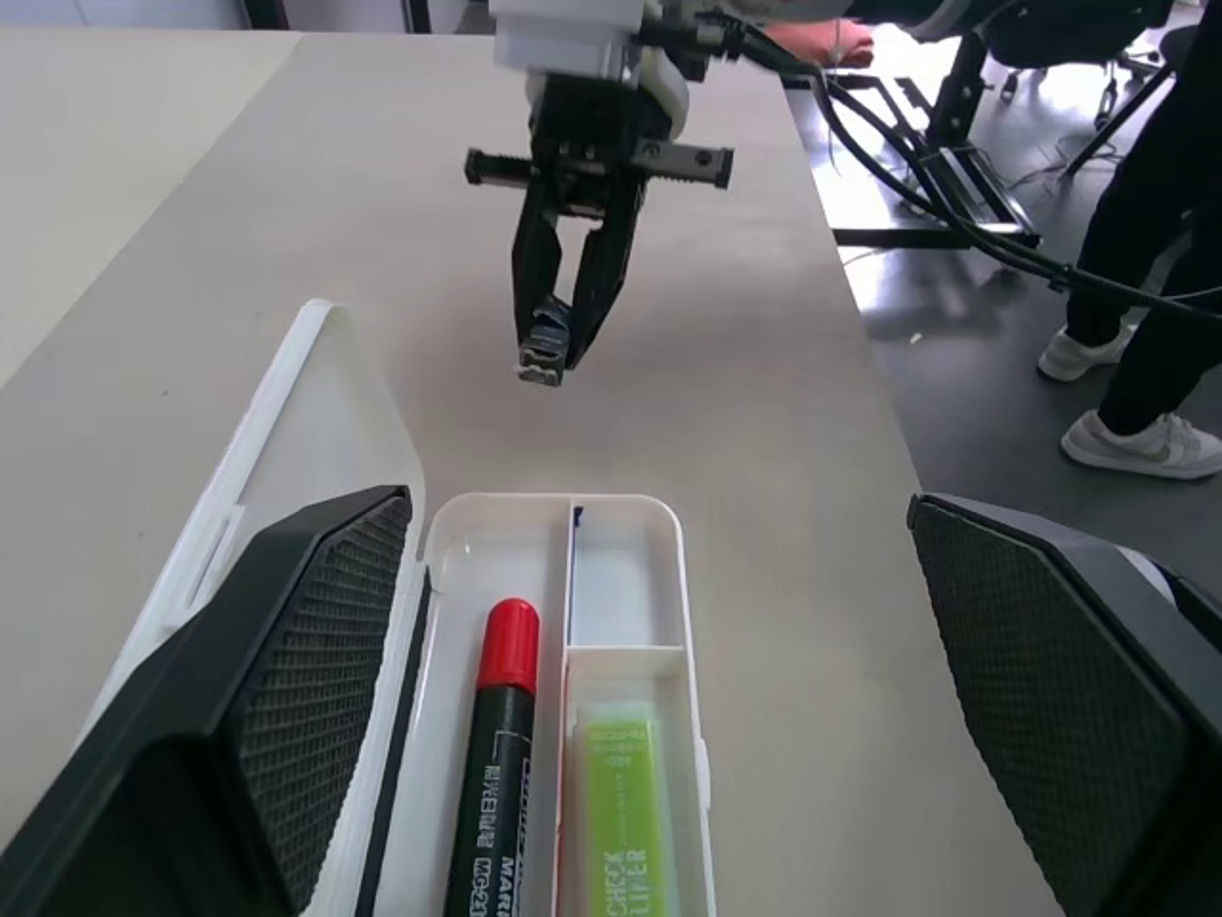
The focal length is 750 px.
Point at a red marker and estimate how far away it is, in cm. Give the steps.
Pixel: (489, 835)
Edges: (468, 755), (530, 764)
Size in the image = √((530 - 468)² + (764 - 755)²) = 63 px
Physical size ≈ 1.6 cm
Distance from the camera = focal length · physical size / size in the image = 750 · 1.6 / 63 = 19.0 cm
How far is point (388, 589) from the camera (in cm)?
9.6
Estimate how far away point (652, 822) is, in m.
0.179
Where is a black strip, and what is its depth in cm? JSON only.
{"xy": [375, 854], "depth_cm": 17.9}
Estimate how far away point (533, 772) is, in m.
0.197
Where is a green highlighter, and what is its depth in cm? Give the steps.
Pixel: (625, 826)
Edges: (584, 812), (664, 809)
Size in the image = √((664 - 584)² + (812 - 809)²) = 80 px
Physical size ≈ 2.0 cm
Distance from the camera = focal length · physical size / size in the image = 750 · 2.0 / 80 = 18.8 cm
